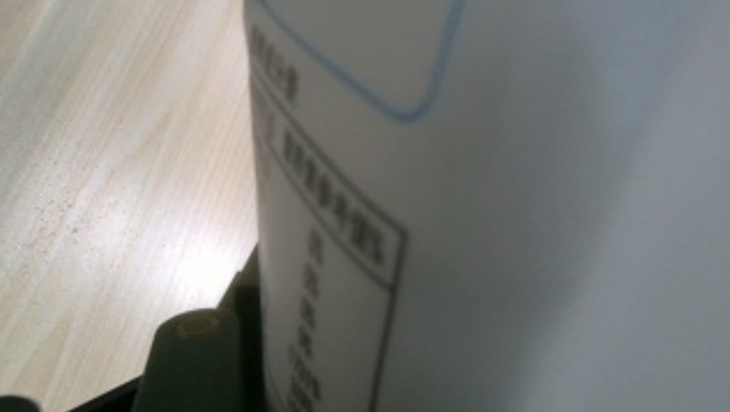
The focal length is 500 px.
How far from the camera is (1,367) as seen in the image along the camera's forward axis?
0.150 meters

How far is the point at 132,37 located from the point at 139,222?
0.230 ft

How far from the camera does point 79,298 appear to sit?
0.576 feet

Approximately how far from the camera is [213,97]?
232 millimetres

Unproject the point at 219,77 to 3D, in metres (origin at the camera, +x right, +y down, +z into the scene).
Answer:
(-0.067, -0.060, 0.234)

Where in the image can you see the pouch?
(579,217)

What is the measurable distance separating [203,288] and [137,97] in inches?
4.66

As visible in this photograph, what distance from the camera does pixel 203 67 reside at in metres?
0.219

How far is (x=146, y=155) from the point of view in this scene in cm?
19.4

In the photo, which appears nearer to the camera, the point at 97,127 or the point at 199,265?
the point at 97,127

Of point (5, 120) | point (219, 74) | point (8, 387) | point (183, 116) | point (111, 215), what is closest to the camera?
point (5, 120)

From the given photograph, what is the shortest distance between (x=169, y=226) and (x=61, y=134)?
0.247ft

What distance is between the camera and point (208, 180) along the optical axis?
9.68 inches

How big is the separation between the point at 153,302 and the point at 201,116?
8.6cm

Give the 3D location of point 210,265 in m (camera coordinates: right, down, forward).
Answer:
(-0.082, 0.032, 0.268)

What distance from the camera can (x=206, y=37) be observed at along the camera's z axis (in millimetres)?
216

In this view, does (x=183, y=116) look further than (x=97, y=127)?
Yes

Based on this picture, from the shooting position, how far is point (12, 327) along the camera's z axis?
0.493 ft
